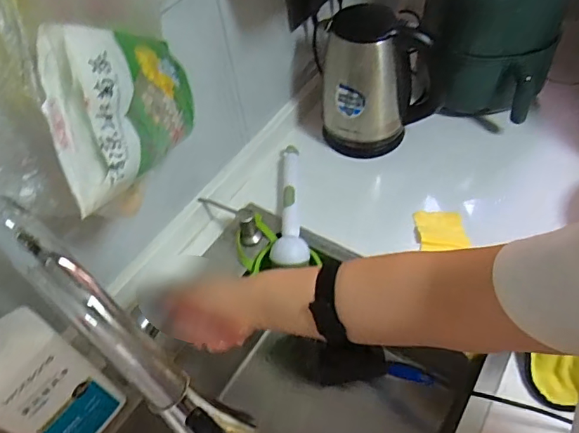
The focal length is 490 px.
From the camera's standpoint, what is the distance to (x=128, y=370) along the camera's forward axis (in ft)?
1.018

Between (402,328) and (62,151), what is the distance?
32.3 cm

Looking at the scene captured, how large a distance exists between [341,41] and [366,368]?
0.461m

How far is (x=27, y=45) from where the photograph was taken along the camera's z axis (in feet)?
1.234

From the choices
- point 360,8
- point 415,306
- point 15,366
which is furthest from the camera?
point 360,8

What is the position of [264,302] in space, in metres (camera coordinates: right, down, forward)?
(-0.025, 0.089, 0.507)

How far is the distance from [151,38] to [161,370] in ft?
1.105

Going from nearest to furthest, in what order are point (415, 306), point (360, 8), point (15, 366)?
point (415, 306)
point (15, 366)
point (360, 8)

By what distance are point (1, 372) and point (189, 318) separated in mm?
180

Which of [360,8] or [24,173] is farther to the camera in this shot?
[360,8]

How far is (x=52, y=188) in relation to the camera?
43.5 cm

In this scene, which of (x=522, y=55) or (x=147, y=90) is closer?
(x=147, y=90)

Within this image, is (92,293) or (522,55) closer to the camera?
(92,293)

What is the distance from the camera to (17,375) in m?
0.467

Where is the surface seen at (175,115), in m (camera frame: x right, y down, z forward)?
(-0.120, -0.107, 0.514)

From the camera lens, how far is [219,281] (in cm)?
52.5

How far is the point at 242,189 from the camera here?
2.880ft

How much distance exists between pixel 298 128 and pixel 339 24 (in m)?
0.199

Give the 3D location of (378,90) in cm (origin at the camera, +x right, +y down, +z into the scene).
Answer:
(14.0, -19.9, 75.2)

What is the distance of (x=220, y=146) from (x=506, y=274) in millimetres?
577

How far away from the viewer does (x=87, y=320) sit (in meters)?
0.297

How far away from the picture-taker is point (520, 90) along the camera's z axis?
84.6 cm

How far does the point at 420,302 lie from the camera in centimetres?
41.3
